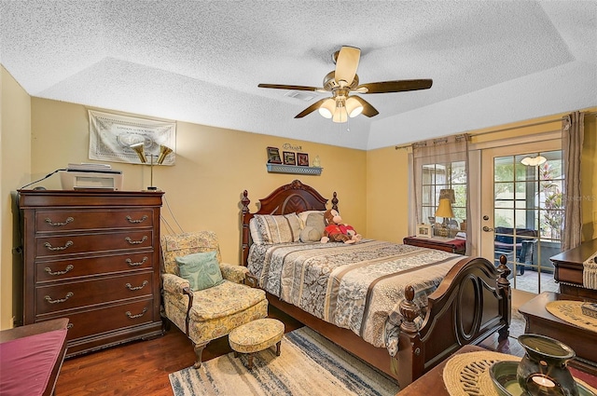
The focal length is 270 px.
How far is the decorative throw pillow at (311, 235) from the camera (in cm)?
363.7
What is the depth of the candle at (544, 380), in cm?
61.9
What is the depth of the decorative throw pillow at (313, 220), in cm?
395.3
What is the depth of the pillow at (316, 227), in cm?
381.2
